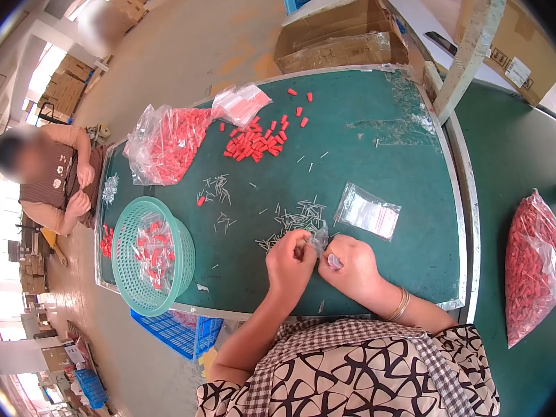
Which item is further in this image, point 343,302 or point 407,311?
point 343,302

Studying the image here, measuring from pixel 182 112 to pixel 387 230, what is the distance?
586mm

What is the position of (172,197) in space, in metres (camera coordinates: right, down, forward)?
(-0.287, -0.031, 0.530)

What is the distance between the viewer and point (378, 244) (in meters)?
0.359

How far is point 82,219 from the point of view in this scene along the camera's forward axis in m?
0.717

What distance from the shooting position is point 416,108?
1.239 ft

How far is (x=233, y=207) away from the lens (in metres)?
0.458

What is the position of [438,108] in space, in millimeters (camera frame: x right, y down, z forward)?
(363, -233, 343)

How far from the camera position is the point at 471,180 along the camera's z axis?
30.7 centimetres

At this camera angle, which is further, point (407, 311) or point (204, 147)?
point (204, 147)

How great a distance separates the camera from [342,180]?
397mm

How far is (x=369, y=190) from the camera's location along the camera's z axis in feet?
1.240

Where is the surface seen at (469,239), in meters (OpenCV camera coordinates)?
(0.390, 0.057, 0.298)

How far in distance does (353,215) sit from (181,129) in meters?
0.473

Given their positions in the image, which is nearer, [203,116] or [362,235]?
[362,235]

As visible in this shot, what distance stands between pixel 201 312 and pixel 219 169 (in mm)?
340

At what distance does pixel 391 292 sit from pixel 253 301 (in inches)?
10.67

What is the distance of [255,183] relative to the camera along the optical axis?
1.474 ft

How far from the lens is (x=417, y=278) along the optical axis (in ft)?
1.065

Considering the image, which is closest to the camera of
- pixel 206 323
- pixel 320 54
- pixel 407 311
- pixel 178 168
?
pixel 407 311

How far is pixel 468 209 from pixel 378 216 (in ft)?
0.715

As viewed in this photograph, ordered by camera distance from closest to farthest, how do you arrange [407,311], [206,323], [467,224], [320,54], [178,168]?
[407,311], [467,224], [178,168], [320,54], [206,323]

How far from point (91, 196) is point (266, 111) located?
2.799 ft
